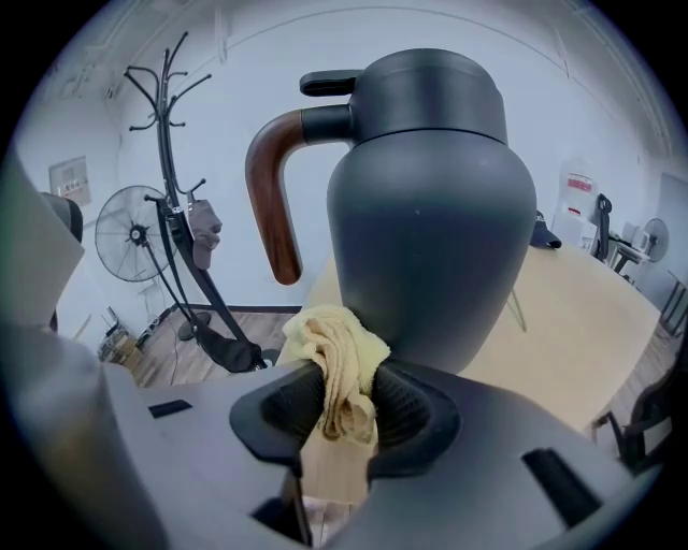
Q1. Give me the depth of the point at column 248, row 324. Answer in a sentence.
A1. The point at column 248, row 324 appears at a camera distance of 55.1 inches.

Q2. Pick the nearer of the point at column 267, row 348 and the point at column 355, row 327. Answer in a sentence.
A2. Depth-wise, of the point at column 267, row 348 and the point at column 355, row 327, the nearer is the point at column 355, row 327.

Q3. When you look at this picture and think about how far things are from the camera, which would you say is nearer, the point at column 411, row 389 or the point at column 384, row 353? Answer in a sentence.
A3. Between the point at column 411, row 389 and the point at column 384, row 353, the lens is nearest to the point at column 411, row 389.

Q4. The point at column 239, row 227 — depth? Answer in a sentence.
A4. The distance from the camera to the point at column 239, row 227 is 42.3 inches.

